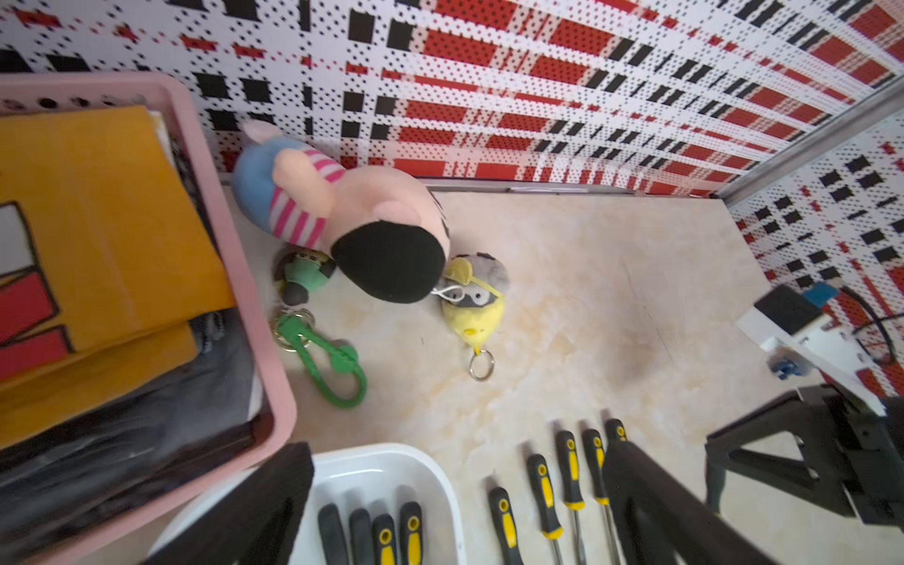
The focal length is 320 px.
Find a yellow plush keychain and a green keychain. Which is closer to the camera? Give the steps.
Yellow plush keychain: pixel (475, 275), depth ≈ 29.3 cm
Green keychain: pixel (293, 330), depth ≈ 25.9 cm
Compare the depths: 25.9 < 29.3
Closer to the camera: green keychain
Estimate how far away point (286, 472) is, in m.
0.083
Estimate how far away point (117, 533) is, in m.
0.140
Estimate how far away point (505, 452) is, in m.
0.296
